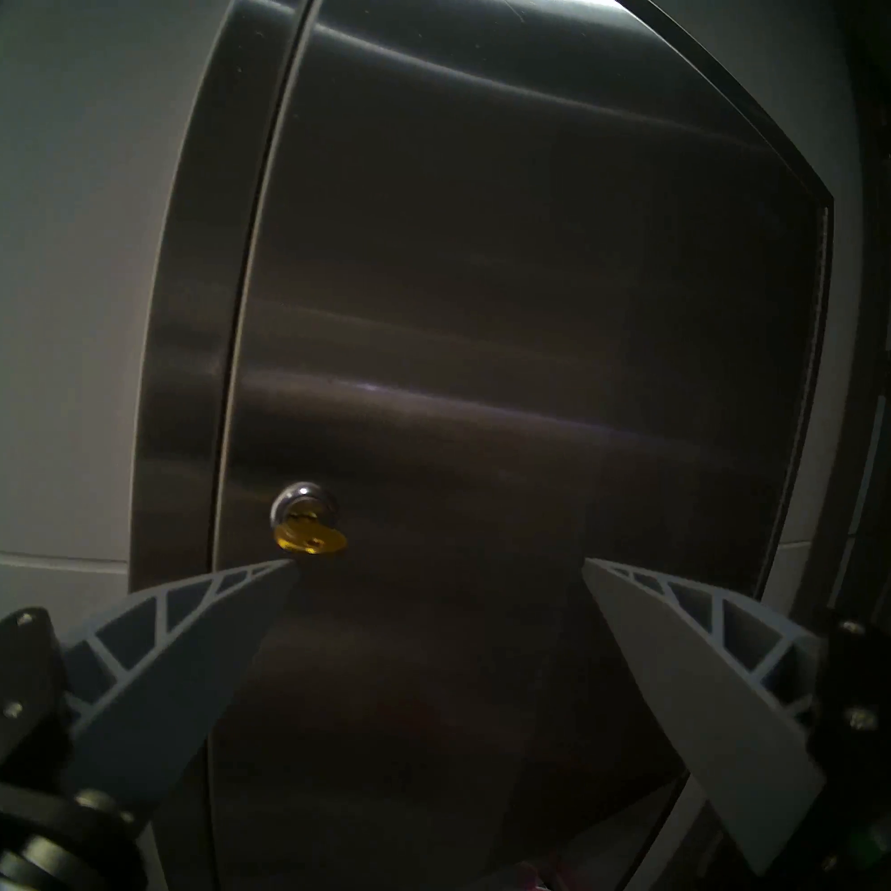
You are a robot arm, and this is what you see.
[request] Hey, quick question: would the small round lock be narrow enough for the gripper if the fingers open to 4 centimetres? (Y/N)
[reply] Y
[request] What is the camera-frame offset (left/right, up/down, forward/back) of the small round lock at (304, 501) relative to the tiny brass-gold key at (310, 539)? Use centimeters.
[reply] 0.4 centimetres left, 1.1 centimetres up, 0.6 centimetres forward
